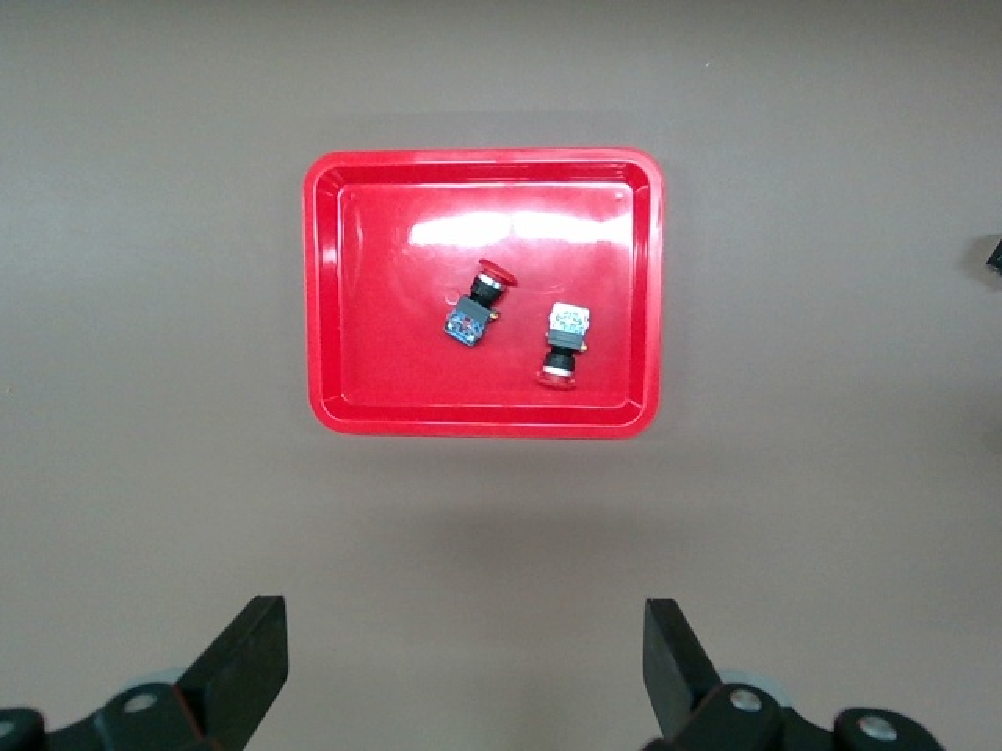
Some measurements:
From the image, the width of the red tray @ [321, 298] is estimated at 13.1 inches.
